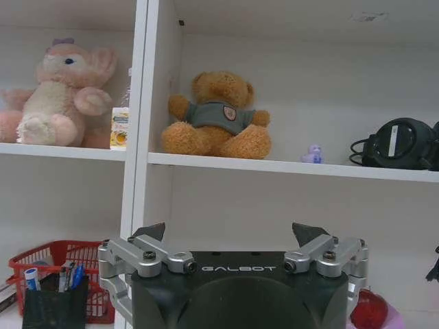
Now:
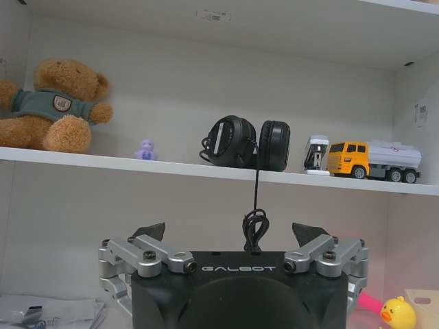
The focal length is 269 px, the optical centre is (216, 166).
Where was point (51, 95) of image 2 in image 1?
[220, 106]
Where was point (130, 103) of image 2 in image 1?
[272, 108]
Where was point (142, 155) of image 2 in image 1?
[313, 159]
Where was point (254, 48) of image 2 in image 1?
[394, 44]
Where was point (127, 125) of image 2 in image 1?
[270, 129]
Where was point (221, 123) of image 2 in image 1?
[395, 126]
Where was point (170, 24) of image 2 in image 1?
[315, 29]
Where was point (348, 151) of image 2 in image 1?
out of view
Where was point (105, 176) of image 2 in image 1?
[251, 178]
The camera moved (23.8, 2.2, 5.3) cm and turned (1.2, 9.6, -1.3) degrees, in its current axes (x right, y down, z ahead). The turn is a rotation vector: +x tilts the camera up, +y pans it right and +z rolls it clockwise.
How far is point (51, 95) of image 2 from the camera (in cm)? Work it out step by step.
Same point in image 1: (220, 106)
Lens distortion: small
Without the rotation = (220, 106) rotated by (-1.2, -9.6, 1.3) degrees = (176, 111)
Parallax in x = 176 - 51 = 125 px
Pixels from centre = 176 - 216 = -40 px
Depth = (focal length * move right - pixels from centre * move ahead) / parallax = (269 * 23.8 - (-40) * 5.3) / 125 = (6402.2 - (-212)) / 125 = 6614.2 / 125 = 52.9 cm
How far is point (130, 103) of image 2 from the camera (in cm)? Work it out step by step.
Same point in image 1: (272, 108)
Lens distortion: small
Without the rotation = (272, 108) rotated by (-1.2, -9.6, 1.3) degrees = (227, 116)
Parallax in x = 227 - 130 = 97 px
Pixels from centre = 227 - 216 = 11 px
Depth = (focal length * move right - pixels from centre * move ahead) / parallax = (269 * 23.8 - 11 * 5.3) / 97 = (6402.2 - 58.3) / 97 = 6343.9 / 97 = 65.4 cm
